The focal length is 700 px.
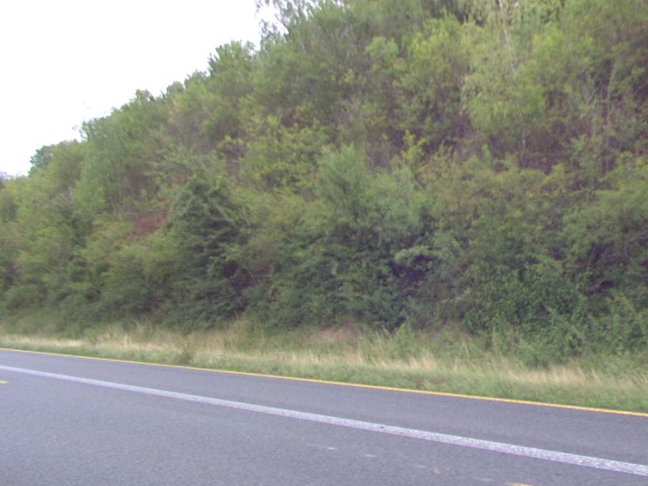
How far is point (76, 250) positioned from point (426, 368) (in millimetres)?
25580

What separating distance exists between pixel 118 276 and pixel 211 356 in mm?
12154

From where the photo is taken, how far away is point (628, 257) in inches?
510

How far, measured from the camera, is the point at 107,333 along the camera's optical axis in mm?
28794

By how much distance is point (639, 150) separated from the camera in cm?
1632

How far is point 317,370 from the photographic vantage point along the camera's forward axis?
15.1 metres

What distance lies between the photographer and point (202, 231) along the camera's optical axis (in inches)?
955

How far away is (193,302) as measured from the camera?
24924mm

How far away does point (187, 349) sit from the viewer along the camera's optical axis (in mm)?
23025

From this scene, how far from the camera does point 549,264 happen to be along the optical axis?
43.1 feet

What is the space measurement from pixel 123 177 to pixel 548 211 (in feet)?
107

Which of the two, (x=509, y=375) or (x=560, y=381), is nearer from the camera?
(x=560, y=381)

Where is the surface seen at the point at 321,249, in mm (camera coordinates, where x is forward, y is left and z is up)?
(19695, 4, -183)

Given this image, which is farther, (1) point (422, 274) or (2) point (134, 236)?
(2) point (134, 236)

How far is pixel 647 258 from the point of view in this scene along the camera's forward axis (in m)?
12.8

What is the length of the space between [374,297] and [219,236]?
25.6ft

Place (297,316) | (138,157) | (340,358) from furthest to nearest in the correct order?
(138,157) > (297,316) > (340,358)

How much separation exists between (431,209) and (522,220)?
4750 mm

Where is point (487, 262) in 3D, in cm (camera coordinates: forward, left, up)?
(1544, -367, -40)

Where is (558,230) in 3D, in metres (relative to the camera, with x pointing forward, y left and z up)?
(14.64, -5.08, 0.28)

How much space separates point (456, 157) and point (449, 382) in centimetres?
915

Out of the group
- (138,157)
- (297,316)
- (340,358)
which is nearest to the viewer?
(340,358)

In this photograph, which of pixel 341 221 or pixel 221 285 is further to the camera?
pixel 221 285
